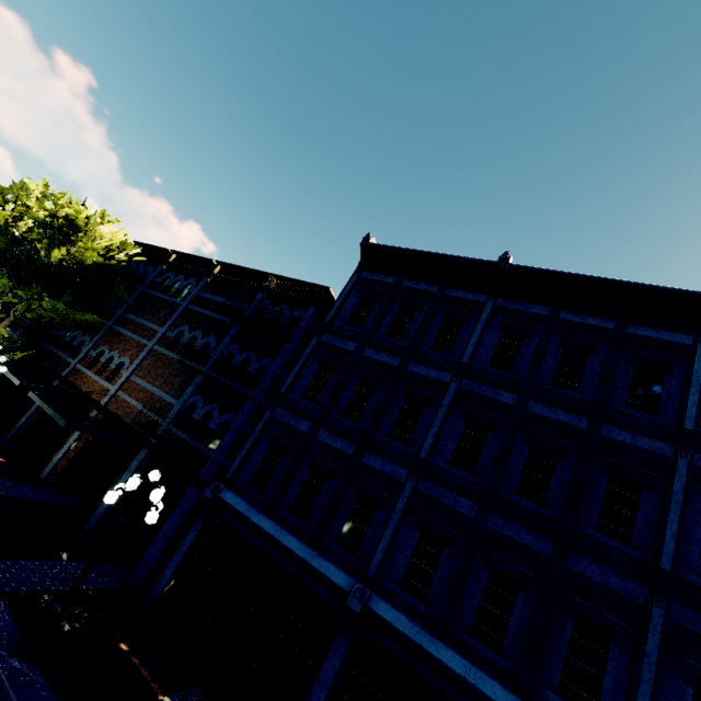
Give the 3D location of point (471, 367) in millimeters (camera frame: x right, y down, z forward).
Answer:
(3507, 492, 10156)

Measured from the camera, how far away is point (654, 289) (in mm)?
8953

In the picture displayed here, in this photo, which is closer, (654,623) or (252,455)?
(654,623)

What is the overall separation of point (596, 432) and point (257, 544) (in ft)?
28.9

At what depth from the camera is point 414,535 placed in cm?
838

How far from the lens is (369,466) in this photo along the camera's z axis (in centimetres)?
941

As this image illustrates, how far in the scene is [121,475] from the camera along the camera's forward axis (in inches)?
519

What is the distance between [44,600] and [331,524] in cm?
677

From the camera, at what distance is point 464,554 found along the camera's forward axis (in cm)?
775

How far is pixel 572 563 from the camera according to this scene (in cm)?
717

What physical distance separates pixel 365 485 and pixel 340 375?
3.47 m

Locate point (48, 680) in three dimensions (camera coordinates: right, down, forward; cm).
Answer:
(-547, 599, 636)

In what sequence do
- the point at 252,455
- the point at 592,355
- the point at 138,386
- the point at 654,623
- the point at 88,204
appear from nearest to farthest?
1. the point at 654,623
2. the point at 592,355
3. the point at 252,455
4. the point at 138,386
5. the point at 88,204

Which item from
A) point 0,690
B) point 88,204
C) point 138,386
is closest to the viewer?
point 0,690

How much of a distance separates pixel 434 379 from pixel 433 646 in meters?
6.02

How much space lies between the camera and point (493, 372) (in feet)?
32.2

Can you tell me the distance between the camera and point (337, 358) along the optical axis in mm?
11648

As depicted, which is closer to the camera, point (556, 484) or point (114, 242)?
point (556, 484)

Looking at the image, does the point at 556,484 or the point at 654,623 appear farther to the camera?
the point at 556,484

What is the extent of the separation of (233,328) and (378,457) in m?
9.09

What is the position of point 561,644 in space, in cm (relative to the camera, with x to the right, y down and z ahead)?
(402, 561, 669)

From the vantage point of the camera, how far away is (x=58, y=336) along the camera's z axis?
1956cm

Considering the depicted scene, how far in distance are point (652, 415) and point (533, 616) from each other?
517 cm
